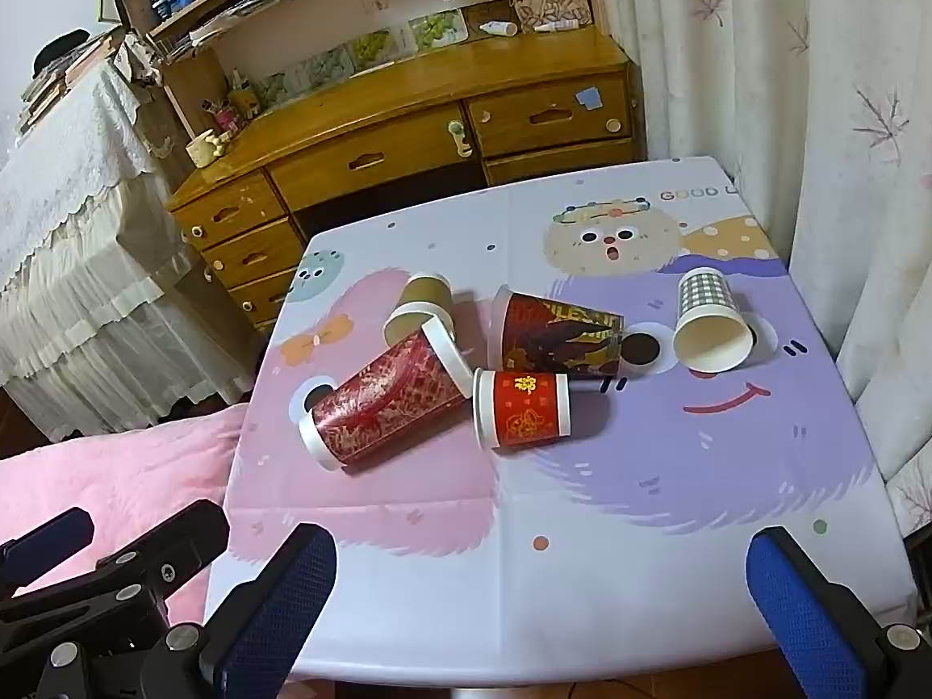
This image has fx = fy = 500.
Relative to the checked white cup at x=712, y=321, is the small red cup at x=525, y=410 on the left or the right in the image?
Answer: left
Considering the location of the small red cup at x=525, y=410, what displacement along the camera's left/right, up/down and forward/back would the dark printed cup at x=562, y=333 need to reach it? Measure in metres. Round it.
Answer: left by 0.03 m, down by 0.07 m, back by 0.04 m
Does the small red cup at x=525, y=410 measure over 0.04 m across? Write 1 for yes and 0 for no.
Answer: 1
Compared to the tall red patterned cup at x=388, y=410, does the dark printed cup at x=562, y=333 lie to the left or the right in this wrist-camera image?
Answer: right
